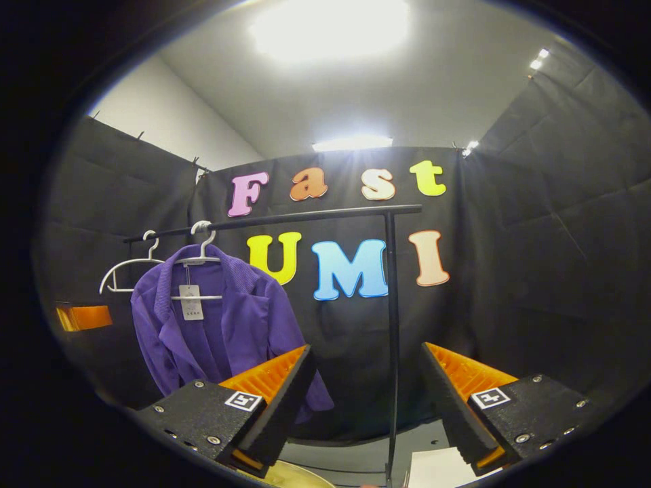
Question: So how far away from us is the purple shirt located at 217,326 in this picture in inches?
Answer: 16.4

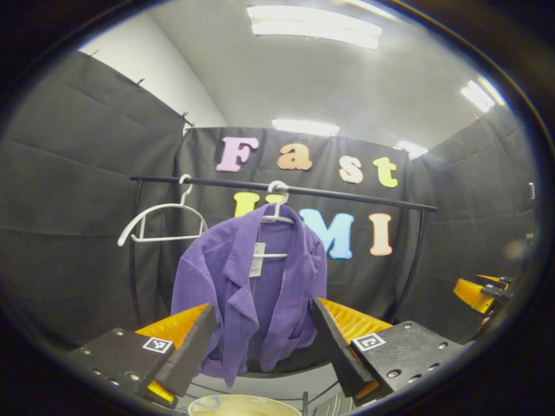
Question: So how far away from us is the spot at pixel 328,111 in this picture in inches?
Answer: 91.8

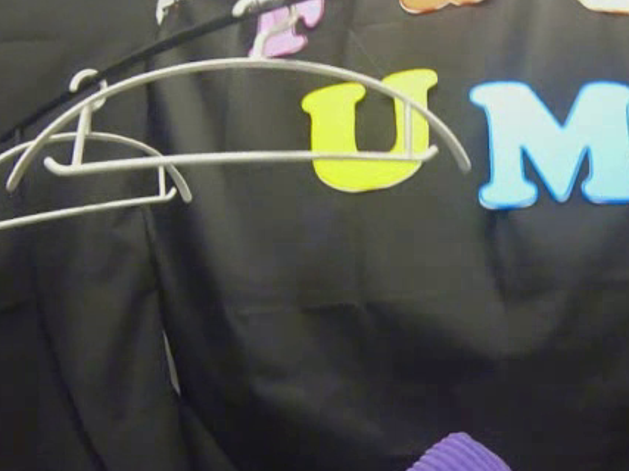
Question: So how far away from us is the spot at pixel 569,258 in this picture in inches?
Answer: 32.1

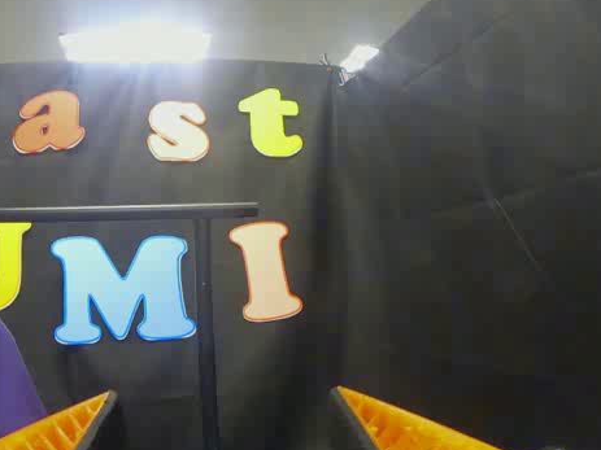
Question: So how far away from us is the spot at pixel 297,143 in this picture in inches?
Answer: 47.8

